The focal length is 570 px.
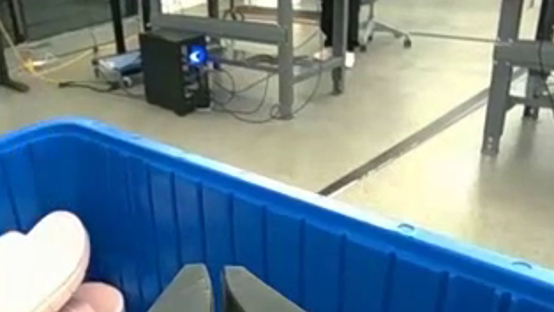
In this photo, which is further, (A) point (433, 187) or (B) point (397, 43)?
(B) point (397, 43)

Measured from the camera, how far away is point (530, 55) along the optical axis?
2966mm

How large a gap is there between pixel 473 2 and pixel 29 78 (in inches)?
169.30

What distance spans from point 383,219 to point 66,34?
5689 millimetres

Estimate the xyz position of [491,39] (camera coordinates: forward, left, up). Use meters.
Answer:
(5.136, -1.709, 0.940)

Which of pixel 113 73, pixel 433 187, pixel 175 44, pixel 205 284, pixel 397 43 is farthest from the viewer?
pixel 397 43

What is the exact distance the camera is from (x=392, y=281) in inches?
14.09

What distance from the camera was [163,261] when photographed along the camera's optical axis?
20.07 inches

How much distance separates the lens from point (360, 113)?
3.751m

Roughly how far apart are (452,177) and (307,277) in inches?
104.94

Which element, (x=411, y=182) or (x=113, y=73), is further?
(x=113, y=73)

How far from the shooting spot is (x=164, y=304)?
0.085m

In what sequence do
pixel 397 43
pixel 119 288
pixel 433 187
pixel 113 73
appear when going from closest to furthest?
pixel 119 288 < pixel 433 187 < pixel 113 73 < pixel 397 43

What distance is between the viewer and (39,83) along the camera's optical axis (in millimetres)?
4518

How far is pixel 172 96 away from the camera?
380.4 centimetres

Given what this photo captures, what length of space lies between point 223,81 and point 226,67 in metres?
0.159

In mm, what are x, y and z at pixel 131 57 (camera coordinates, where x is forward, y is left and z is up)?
(4531, 1162, 791)

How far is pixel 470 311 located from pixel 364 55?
4.726 m

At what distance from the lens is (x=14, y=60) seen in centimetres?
496.5

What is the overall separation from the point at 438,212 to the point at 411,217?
130mm

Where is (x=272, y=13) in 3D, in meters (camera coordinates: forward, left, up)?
(3.815, 0.043, 0.914)

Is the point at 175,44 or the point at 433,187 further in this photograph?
the point at 175,44

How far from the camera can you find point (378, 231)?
0.363 metres
